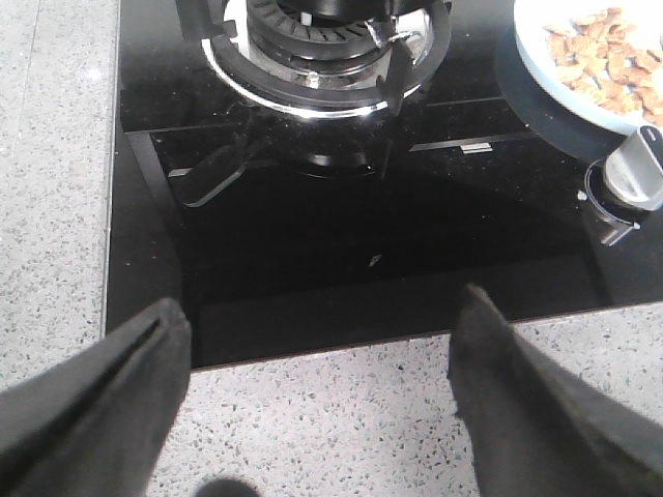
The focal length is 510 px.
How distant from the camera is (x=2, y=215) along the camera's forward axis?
0.968ft

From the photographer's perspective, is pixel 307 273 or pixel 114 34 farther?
pixel 114 34

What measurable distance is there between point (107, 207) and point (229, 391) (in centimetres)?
13.3

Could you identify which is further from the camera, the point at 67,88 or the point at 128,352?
the point at 67,88

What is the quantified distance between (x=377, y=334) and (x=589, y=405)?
0.20 m

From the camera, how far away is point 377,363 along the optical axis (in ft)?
0.86

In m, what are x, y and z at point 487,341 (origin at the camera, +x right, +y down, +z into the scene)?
(0.030, 0.022, 0.098)

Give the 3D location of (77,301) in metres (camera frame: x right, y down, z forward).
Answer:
(-0.135, 0.040, 0.271)

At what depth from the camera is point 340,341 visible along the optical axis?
0.27 metres

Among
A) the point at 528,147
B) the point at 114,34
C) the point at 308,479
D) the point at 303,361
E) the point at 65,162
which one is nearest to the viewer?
the point at 308,479

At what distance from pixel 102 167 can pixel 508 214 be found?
0.25m

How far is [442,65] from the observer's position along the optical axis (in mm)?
376

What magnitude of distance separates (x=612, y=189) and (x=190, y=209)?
10.00 inches

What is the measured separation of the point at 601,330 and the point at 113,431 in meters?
0.27

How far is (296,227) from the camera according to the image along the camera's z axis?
299mm

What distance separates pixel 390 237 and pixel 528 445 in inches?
8.57

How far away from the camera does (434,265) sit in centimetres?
29.1

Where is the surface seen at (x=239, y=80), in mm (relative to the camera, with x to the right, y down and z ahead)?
(-62, -98, 343)

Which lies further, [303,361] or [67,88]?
[67,88]

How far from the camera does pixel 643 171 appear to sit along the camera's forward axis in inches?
11.59

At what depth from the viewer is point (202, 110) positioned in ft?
1.12

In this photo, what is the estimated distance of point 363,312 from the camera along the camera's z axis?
274 mm

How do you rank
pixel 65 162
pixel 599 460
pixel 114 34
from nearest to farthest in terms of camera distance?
1. pixel 599 460
2. pixel 65 162
3. pixel 114 34
